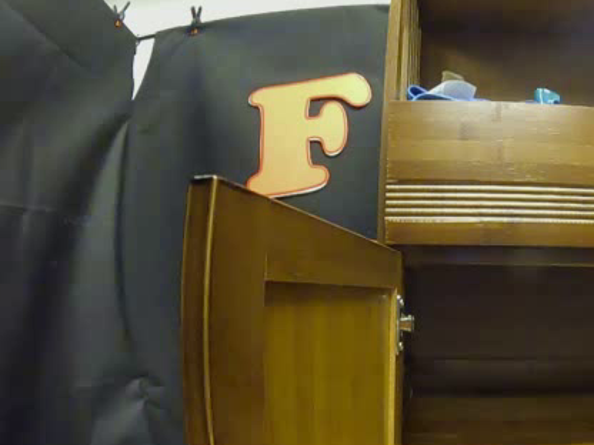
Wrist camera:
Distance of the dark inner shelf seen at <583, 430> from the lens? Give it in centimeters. 37.4cm
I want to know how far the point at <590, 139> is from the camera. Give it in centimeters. 32.3cm
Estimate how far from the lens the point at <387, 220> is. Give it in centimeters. 36.4cm
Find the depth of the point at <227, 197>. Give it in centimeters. 13.6cm
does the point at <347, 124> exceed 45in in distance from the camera Nope
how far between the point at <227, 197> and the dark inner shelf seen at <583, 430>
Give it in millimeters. 481mm
